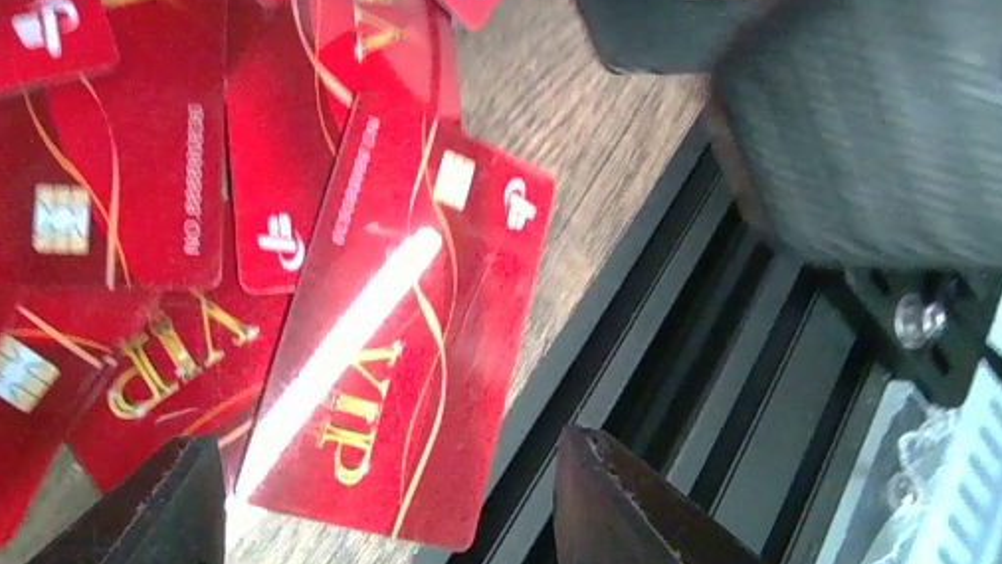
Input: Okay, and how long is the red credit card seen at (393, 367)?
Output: Along its longest axis, the red credit card seen at (393, 367) measures 8.6 centimeters.
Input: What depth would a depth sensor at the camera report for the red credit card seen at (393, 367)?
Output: The red credit card seen at (393, 367) is at a depth of 15.9 centimeters.
